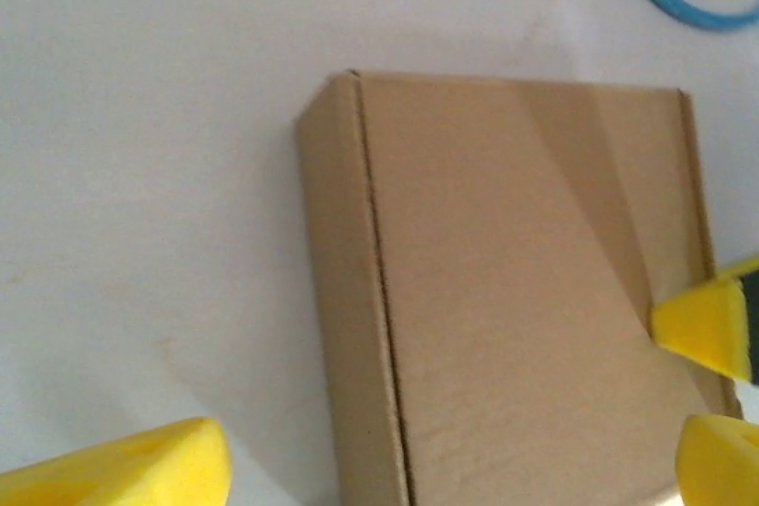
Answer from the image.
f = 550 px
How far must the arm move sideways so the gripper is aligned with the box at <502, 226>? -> right: 17 millimeters
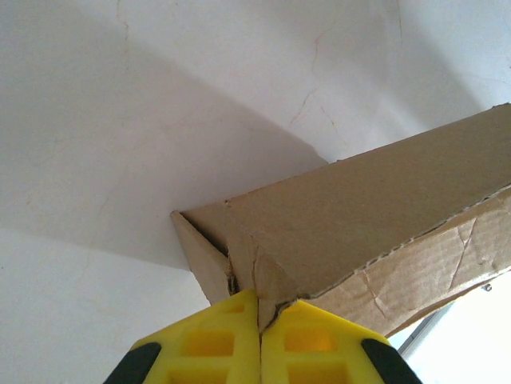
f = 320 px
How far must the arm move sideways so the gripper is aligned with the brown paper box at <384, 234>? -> right: 27 millimeters
